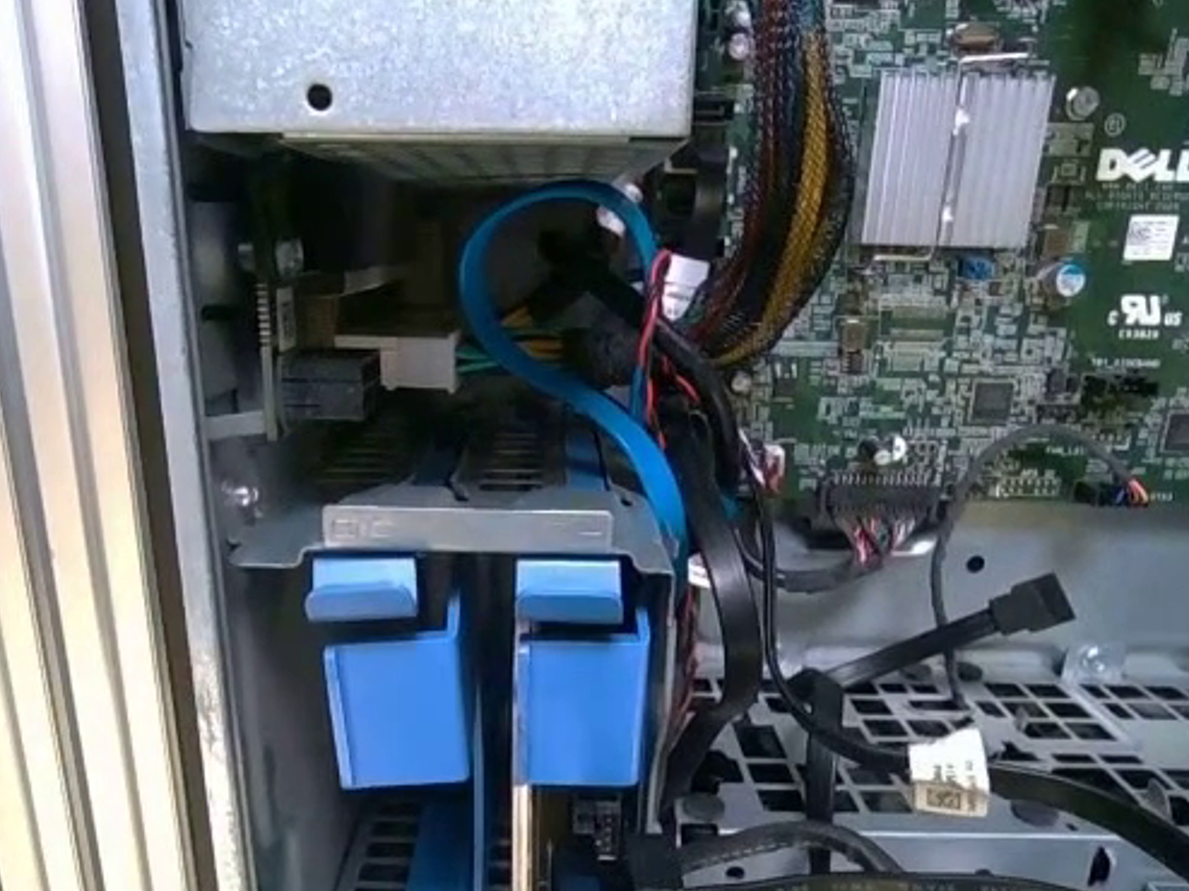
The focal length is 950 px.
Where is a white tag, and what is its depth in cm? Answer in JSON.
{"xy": [951, 783], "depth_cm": 16.9}
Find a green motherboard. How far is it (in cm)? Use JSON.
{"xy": [1139, 326], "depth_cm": 26.2}
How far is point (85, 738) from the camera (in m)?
0.332
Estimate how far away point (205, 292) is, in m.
0.136
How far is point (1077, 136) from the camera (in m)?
0.246
